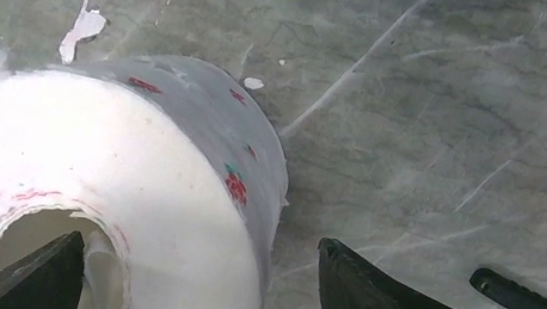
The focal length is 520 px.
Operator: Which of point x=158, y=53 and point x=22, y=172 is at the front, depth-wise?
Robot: point x=22, y=172
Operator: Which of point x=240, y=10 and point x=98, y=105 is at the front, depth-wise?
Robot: point x=98, y=105
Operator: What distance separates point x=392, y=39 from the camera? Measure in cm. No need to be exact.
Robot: 22
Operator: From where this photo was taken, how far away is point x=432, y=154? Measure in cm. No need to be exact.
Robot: 23
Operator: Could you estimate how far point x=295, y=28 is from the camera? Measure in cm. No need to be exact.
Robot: 23
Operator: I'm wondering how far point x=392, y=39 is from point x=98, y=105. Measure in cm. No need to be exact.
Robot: 14
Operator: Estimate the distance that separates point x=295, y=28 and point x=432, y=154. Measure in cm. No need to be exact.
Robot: 8
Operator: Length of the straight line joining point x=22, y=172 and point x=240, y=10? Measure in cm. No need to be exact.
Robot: 13
